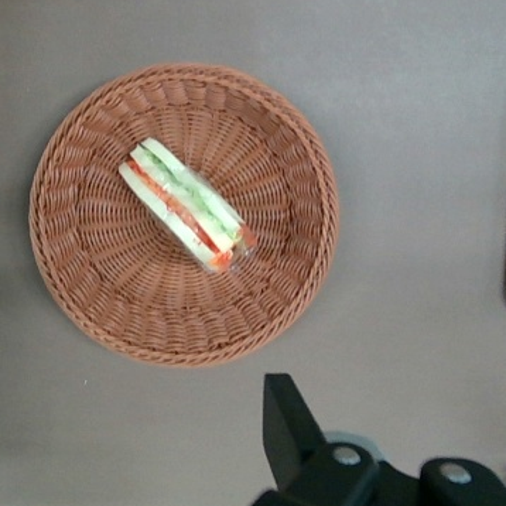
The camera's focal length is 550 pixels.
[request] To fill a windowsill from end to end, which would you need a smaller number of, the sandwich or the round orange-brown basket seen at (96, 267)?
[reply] The round orange-brown basket
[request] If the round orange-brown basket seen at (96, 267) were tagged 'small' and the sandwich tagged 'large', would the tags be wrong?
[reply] Yes
